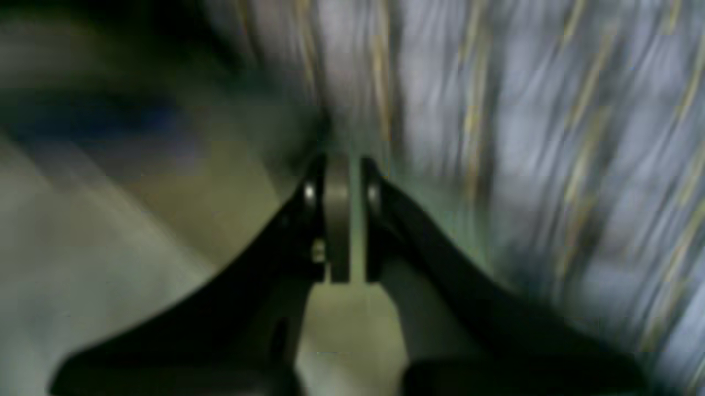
depth from camera for the spot at (x=502, y=310)
Approximately 54 millimeters
Would you say the spot at (x=431, y=261) is behind the spot at (x=540, y=345), depth-wise, from the camera's view? (Y/N)
Y
is the spot at (x=460, y=295) behind the spot at (x=233, y=380) depth-wise
(Y/N)
Y
What's the camera depth reading for the spot at (x=288, y=285)?
Approximately 73 millimeters
Depth estimate for the spot at (x=556, y=335), please.
Approximately 49 millimeters
Q: distance between the spot at (x=460, y=295) and the spot at (x=540, y=345)?
Approximately 15 millimeters
